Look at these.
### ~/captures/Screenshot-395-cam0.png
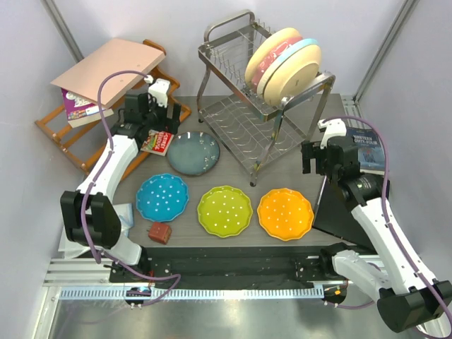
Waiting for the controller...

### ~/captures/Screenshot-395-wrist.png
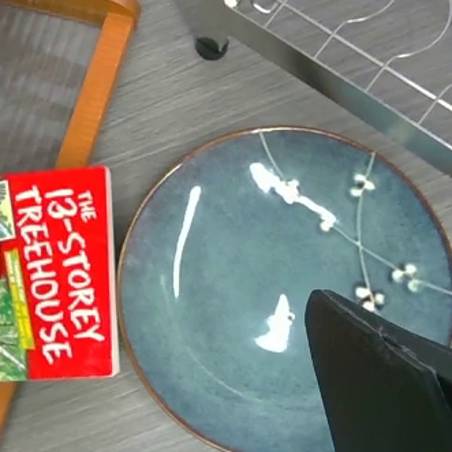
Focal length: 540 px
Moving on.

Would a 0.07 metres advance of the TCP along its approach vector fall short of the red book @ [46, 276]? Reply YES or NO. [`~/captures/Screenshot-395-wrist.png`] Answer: YES.
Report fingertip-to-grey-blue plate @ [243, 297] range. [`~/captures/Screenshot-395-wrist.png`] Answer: The grey-blue plate @ [243, 297] sits 0.217 metres from the gripper's fingertips.
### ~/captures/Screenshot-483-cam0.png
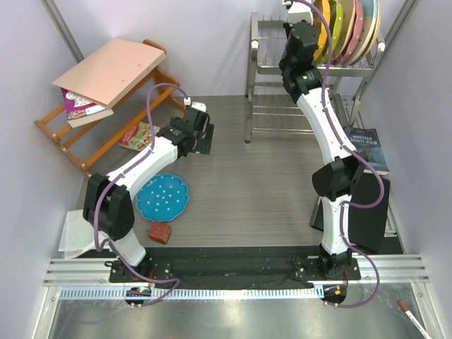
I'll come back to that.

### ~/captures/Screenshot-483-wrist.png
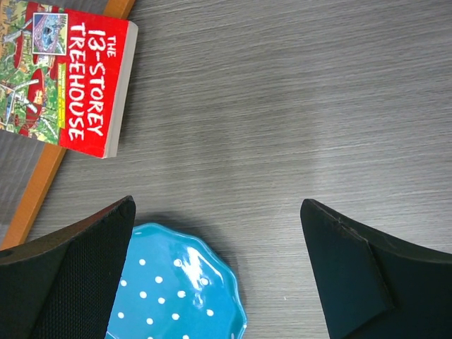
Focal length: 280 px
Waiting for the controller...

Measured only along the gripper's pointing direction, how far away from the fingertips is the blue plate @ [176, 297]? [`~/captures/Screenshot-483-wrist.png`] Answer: For the fingertips to be even with the blue plate @ [176, 297], the arm must advance 0.009 metres.
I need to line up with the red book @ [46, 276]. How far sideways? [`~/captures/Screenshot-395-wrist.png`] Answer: Lining my fingers up with the red book @ [46, 276] takes a sideways move of 0.067 metres left.
